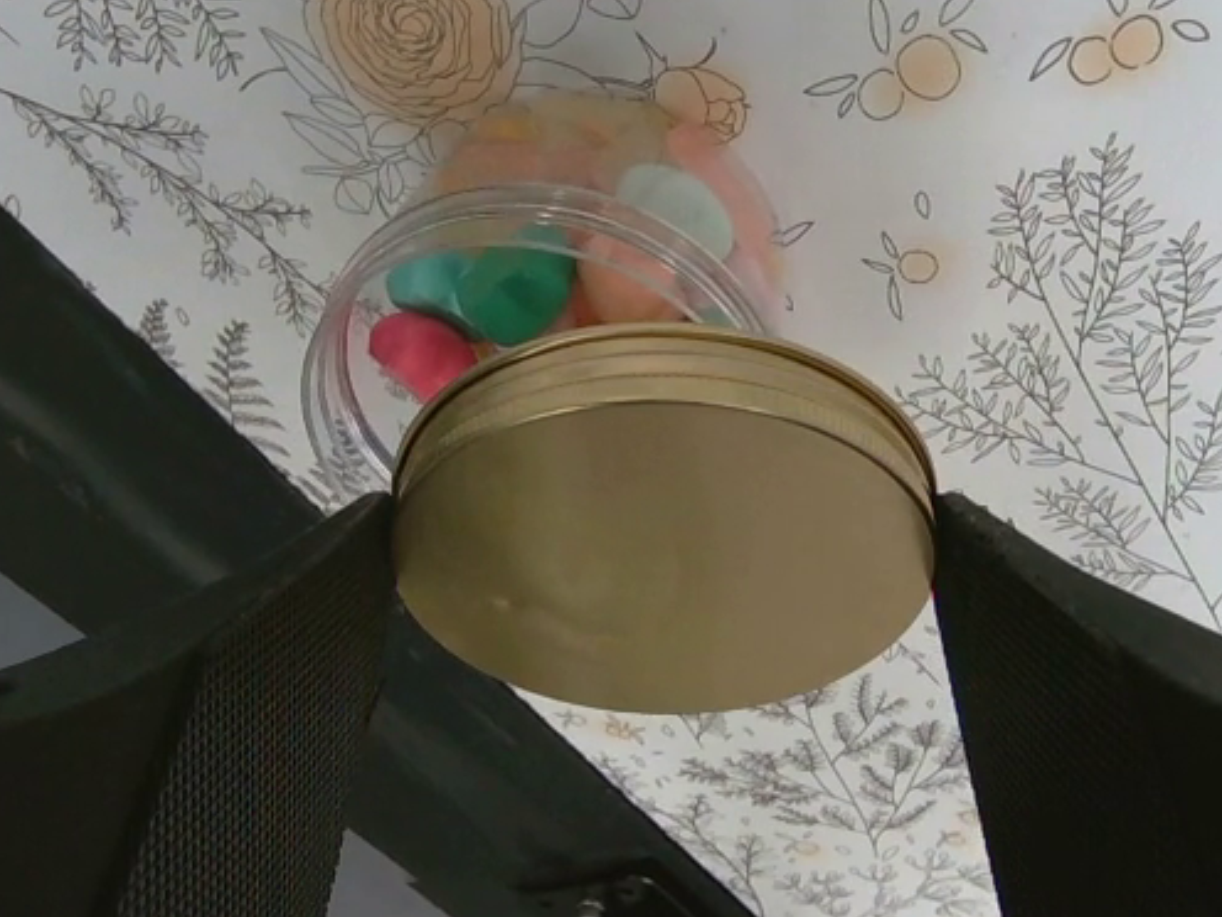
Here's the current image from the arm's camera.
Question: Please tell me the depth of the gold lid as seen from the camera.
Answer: The depth is 13.3 centimeters.

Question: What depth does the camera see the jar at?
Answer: It's about 15.0 centimeters away.

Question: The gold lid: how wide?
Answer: About 7.4 centimeters, judging by the image.

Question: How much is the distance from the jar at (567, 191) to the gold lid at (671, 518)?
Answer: That's roughly 5.4 centimeters.

